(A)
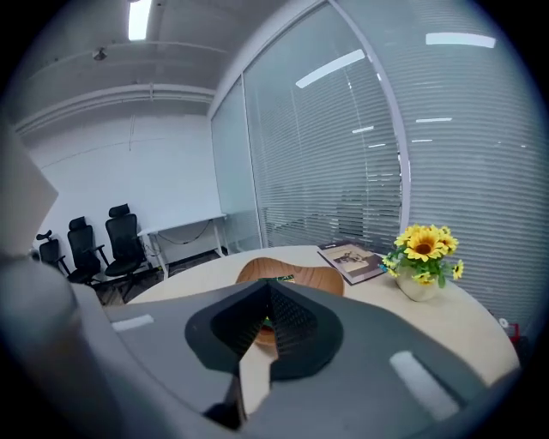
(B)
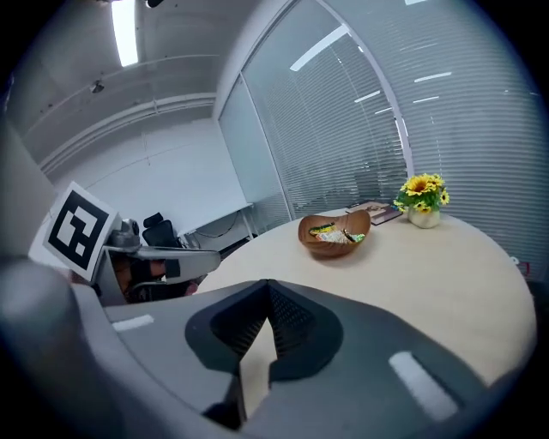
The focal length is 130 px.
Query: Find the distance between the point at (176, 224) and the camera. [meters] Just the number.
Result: 1.83
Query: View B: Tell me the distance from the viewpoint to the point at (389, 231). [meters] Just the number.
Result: 0.36
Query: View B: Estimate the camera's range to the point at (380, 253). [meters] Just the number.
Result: 0.30
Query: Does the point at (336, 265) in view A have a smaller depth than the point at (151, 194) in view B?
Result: yes
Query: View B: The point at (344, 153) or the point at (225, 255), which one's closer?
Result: point at (344, 153)
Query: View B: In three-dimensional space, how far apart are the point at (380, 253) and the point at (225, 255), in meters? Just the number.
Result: 2.33
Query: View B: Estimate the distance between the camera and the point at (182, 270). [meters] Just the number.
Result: 0.11
